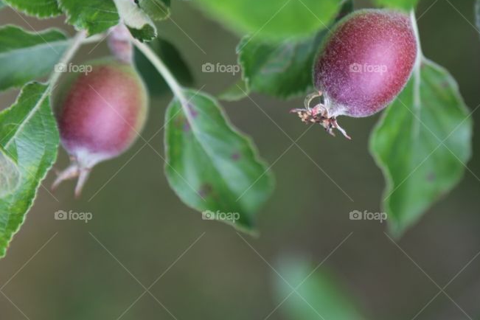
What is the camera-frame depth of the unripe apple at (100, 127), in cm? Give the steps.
Edge pixels: (76, 72), (76, 196)
True span parallel to the image plane ≈ 2.6 cm
Span in pixels = 196 - 72 = 124 px
Focal length ≈ 1600 px
Depth = focal length * true span / span in pixels = 1600 * 2.6 / 124 = 33.5 cm
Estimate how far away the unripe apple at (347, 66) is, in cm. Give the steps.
Edge pixels: (390, 9), (333, 136)
True span parallel to the image plane ≈ 2.7 cm
Span in pixels = sqrt((390 - 333)^2 + (136 - 9)^2) = 139 px
Depth = focal length * true span / span in pixels = 1600 * 2.7 / 139 = 31.1 cm
